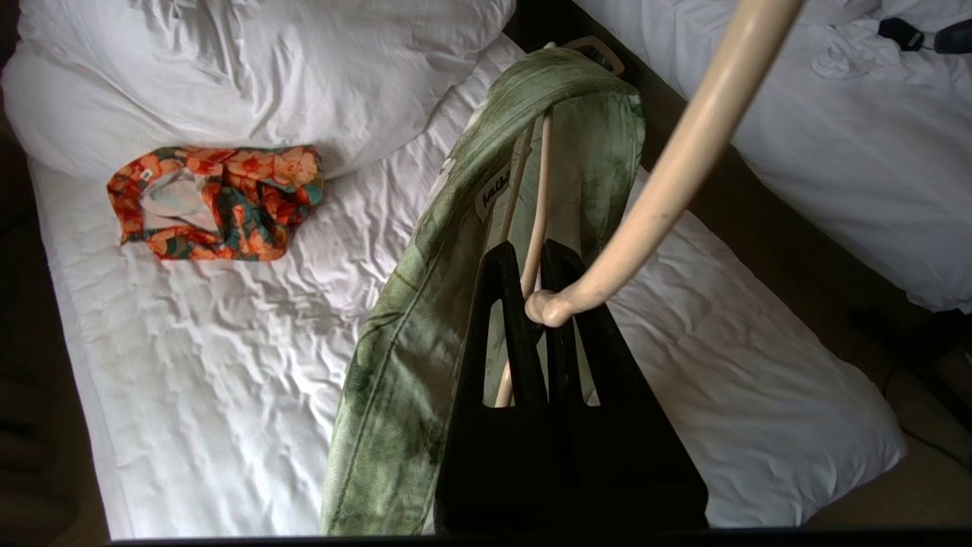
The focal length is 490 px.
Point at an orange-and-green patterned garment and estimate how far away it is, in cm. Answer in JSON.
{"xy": [216, 200], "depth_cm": 94.4}
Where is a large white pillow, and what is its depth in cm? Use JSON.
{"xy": [251, 68], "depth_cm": 94.5}
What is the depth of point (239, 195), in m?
0.964
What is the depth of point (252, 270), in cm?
101.0
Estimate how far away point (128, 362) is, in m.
0.906
